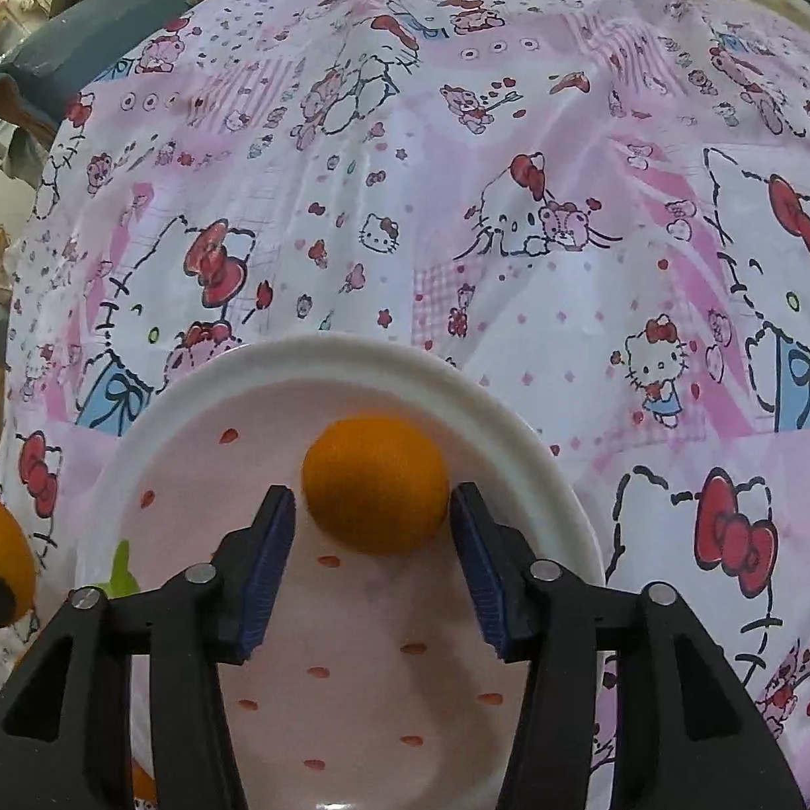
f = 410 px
To grasp the small orange at x=372, y=476, what opening width is needed? Report lengths in m. Answer: 0.043 m.
Report the point-to-point distance between the pink dotted plate at x=372, y=699 and the small orange at x=372, y=476. Report lengths in m. Answer: 0.084 m.
Estimate how far from the lens the pink Hello Kitty cloth at x=614, y=192 is. Report lengths in m. Answer: 0.143 m.
